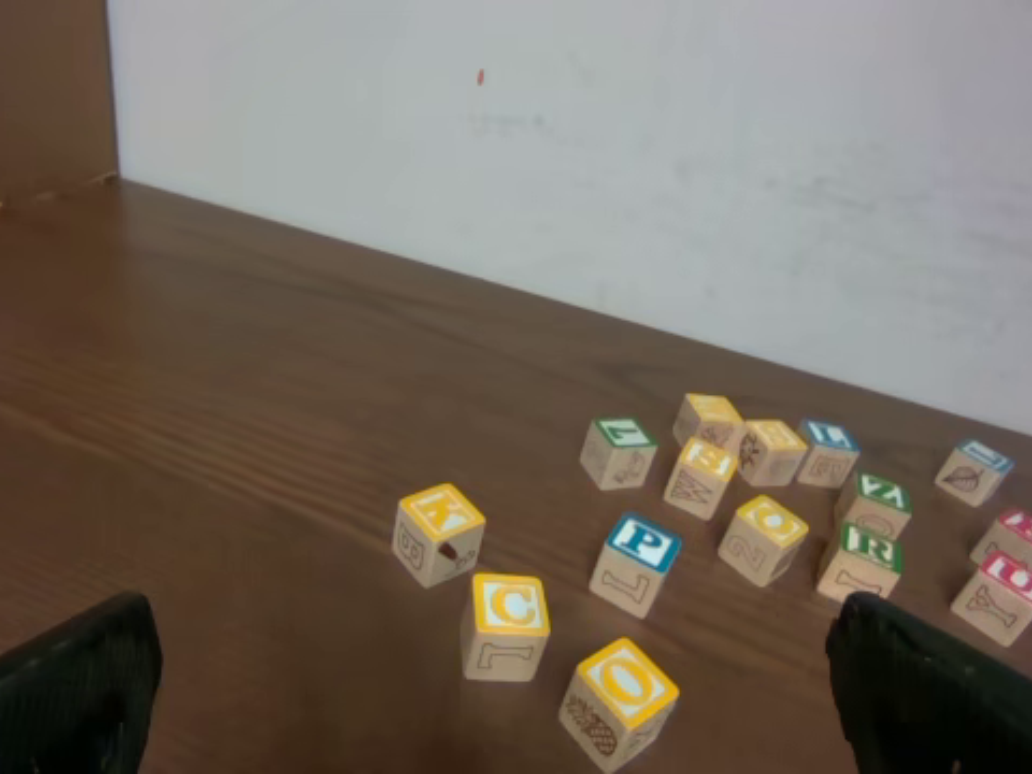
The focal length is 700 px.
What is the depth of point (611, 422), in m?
0.41
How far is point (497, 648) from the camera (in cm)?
27.3
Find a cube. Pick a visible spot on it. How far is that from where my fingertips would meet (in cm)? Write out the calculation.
Where the fingertips would meet: pixel (481, 634), depth ≈ 9.5 cm
Cube: pixel (437, 529), depth ≈ 31.0 cm
Ahead = object depth − fingertip depth = 31.0 − 9.5 = 21.5 cm
Right of the fingertips ≈ -2.2 cm
Down from the fingertips ≈ 2.9 cm
Total distance = √(ahead² + right² + down²) = √(21.5² + (-2.2)² + 2.9²) = 21.8 cm
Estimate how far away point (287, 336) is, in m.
0.49
